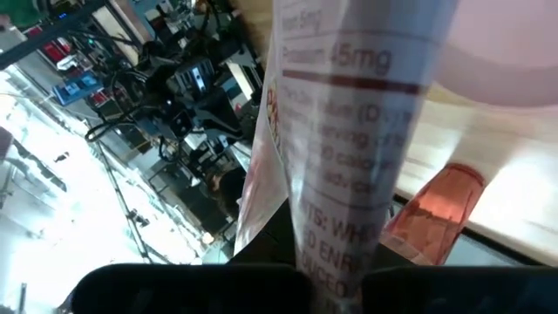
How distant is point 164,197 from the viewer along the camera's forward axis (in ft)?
18.15

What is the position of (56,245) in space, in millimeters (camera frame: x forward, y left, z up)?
(4227, 3397, -1299)

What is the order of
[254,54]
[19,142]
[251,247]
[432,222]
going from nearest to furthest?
1. [251,247]
2. [432,222]
3. [254,54]
4. [19,142]

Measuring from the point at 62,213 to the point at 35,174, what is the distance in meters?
0.75

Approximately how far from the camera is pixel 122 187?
519.9 centimetres

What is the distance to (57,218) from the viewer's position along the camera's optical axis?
4.34 meters

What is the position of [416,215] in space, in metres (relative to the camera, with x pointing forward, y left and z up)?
(0.381, -0.184, -0.075)

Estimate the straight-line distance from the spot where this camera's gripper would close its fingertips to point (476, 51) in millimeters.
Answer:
288

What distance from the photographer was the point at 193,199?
567.6 centimetres

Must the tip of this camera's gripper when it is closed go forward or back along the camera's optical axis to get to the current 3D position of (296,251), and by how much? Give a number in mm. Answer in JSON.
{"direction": "back", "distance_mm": 45}

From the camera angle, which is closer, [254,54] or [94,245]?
[254,54]

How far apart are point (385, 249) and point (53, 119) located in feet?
18.98

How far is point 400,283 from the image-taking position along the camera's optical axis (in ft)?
0.12

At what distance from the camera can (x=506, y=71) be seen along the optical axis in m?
0.27

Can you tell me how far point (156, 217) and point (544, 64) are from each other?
19.518 ft

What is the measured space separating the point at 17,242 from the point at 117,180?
1.62 m

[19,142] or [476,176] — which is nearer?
[476,176]

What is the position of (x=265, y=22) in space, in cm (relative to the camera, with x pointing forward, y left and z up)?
(54.0, 3.0, 26.4)

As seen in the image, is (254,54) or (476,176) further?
(254,54)

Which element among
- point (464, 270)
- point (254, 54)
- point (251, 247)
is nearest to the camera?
point (464, 270)

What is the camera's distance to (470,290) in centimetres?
3.6

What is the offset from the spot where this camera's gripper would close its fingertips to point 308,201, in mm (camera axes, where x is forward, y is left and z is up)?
(-46, 4, 10)

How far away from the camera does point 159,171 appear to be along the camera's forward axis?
5476 millimetres

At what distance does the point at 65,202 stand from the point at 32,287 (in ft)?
4.10

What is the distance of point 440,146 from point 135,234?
562.8 centimetres

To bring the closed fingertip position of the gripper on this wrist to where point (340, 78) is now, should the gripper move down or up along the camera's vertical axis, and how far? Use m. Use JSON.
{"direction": "up", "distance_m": 0.035}

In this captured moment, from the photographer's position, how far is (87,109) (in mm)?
4343
